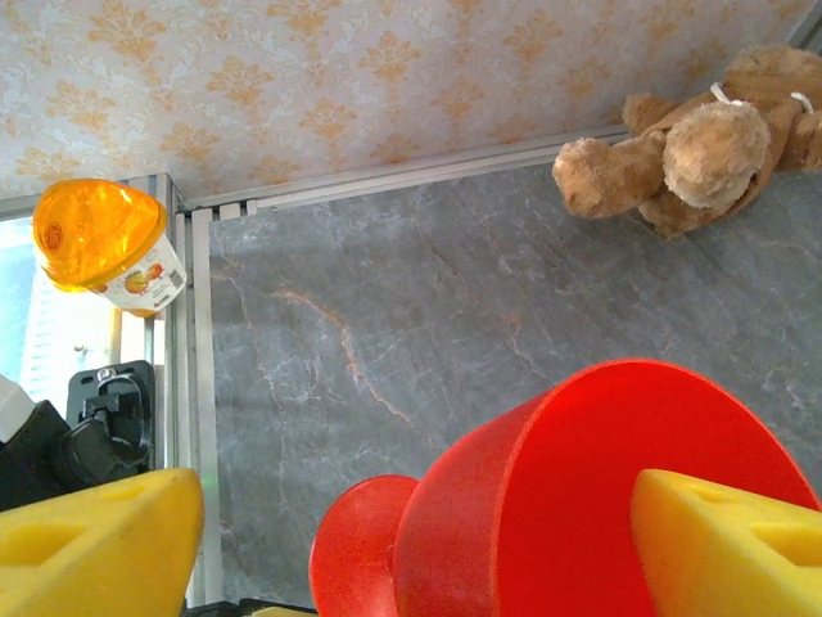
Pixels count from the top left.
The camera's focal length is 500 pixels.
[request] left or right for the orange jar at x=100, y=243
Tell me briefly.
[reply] Left, I think.
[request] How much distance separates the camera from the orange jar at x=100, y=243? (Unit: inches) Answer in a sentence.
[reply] It's roughly 14.9 inches from the lens.
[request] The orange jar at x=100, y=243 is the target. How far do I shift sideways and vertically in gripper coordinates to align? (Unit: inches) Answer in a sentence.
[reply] You'd move 9.5 inches left and 2.0 inches down.
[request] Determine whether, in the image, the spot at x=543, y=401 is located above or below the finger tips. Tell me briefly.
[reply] In the image, the spot at x=543, y=401 is above the finger tips.
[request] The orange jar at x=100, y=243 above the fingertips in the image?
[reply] Yes.
